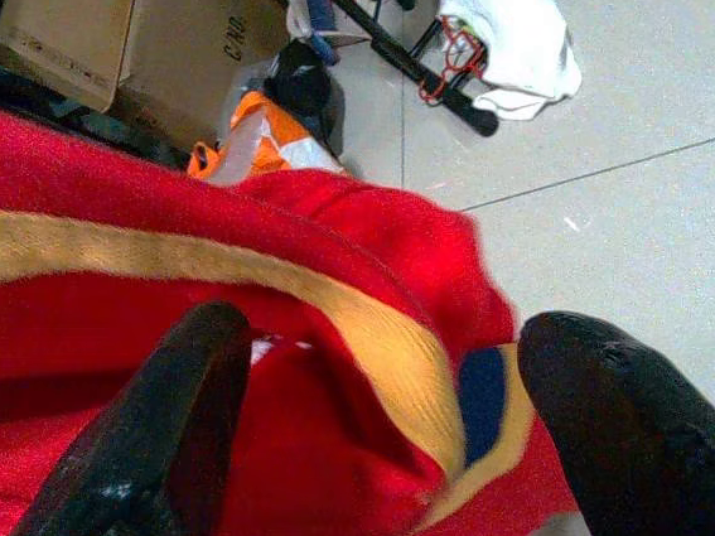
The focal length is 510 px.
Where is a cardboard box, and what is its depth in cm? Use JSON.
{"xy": [151, 54], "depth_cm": 97.6}
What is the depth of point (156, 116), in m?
1.013
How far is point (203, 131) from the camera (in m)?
1.060
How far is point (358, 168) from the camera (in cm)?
101.8
